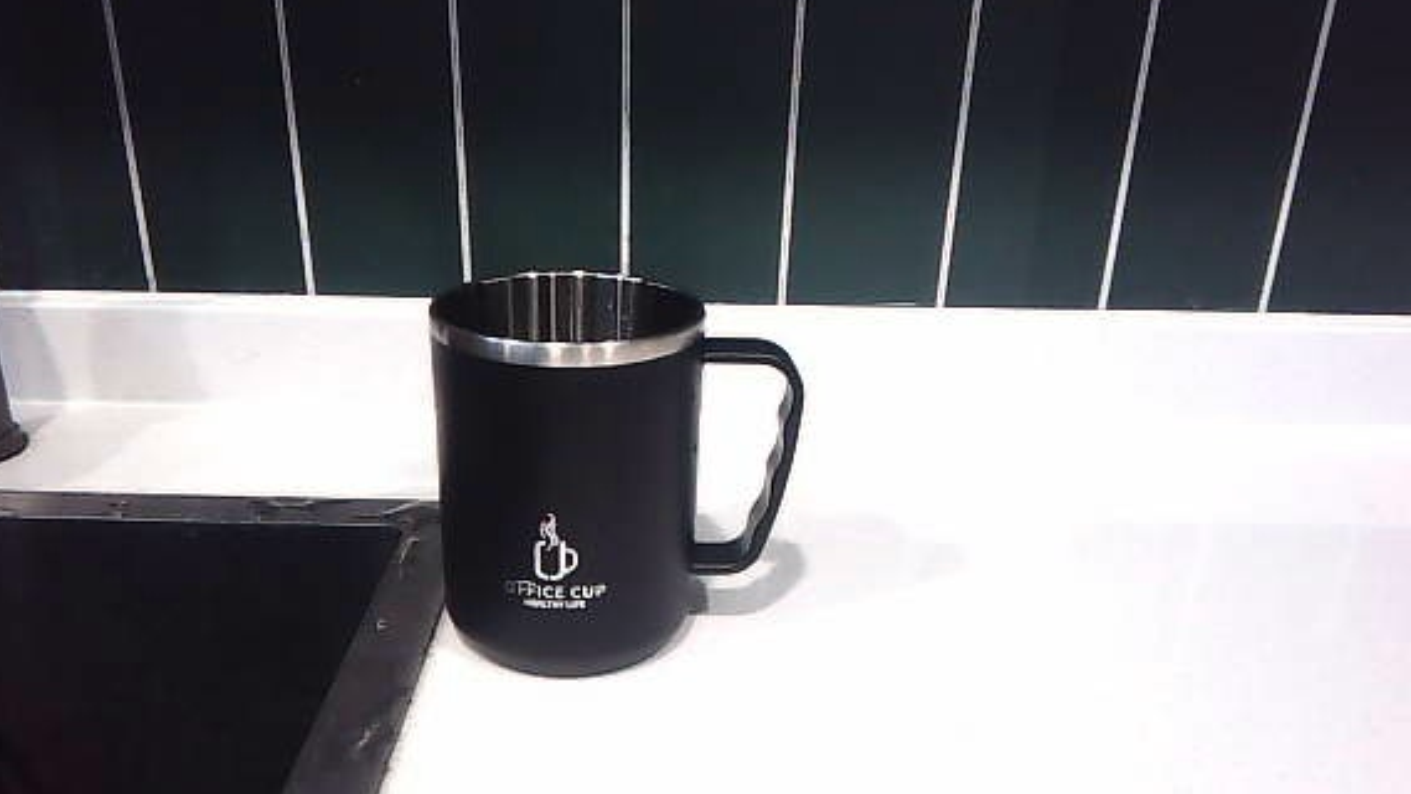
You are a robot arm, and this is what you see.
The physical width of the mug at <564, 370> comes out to 111 mm.
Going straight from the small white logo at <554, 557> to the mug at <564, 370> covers 58 mm.
